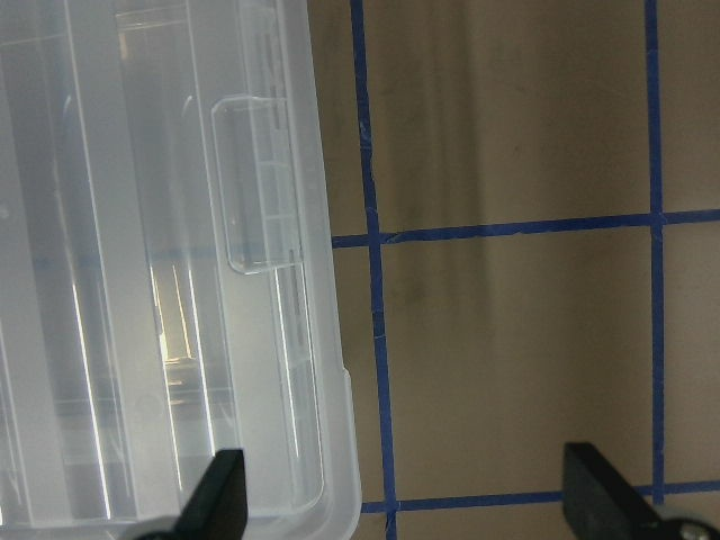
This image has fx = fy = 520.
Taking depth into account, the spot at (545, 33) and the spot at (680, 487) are 41.1 cm apart.
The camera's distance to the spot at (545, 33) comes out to 42.4 cm.
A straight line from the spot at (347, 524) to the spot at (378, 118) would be 30.4 cm long.
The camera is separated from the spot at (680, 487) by 46.3 cm.
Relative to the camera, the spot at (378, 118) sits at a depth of 43.4 cm.
